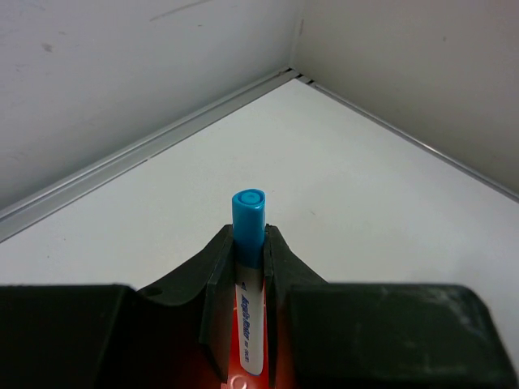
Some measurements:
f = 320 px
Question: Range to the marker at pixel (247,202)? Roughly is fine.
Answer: 115 millimeters.

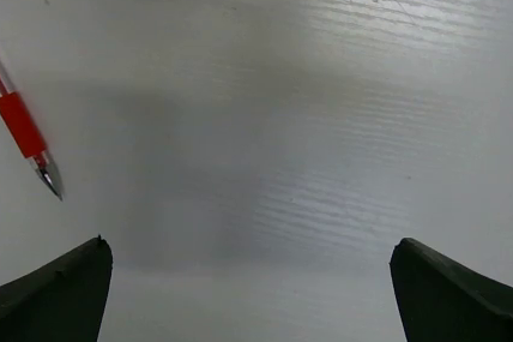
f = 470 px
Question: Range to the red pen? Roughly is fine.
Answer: 211 millimeters.

